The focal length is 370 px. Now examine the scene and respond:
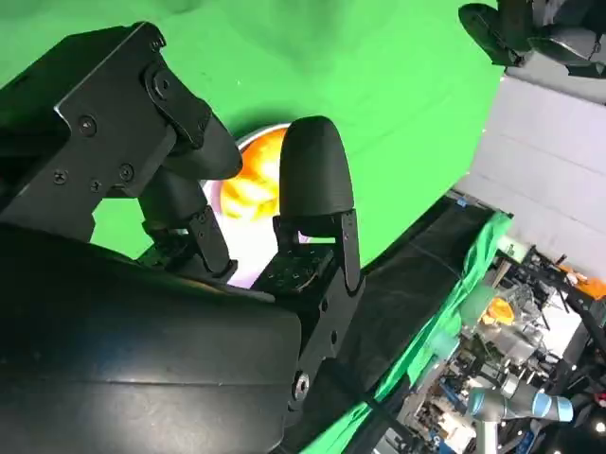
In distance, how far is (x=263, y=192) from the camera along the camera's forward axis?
333 mm

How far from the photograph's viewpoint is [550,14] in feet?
0.724

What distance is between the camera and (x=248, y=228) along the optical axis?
377 mm

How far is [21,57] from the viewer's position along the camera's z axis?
194 millimetres

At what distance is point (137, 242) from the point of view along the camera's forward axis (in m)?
0.301

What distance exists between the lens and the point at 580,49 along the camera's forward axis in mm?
219
